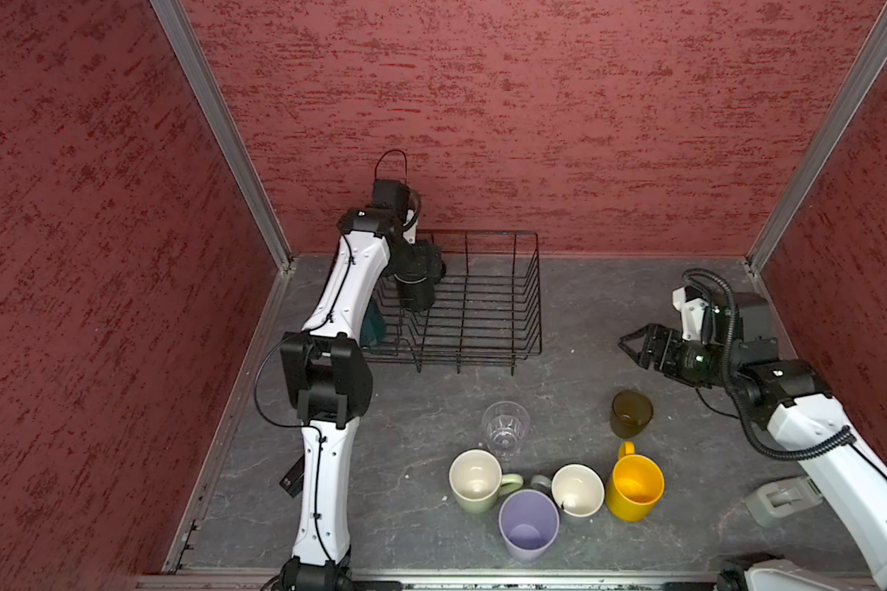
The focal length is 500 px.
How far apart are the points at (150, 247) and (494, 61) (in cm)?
65.8
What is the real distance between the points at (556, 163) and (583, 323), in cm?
35.6
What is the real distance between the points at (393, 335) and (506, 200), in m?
0.397
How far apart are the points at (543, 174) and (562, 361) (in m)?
0.408
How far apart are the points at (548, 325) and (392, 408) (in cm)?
38.6
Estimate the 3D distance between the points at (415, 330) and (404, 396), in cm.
13.8
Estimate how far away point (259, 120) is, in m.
0.995
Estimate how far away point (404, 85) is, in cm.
92.8
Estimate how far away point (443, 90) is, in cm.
93.7
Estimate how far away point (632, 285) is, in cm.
119.4
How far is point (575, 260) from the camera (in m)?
1.250
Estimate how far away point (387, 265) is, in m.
0.746
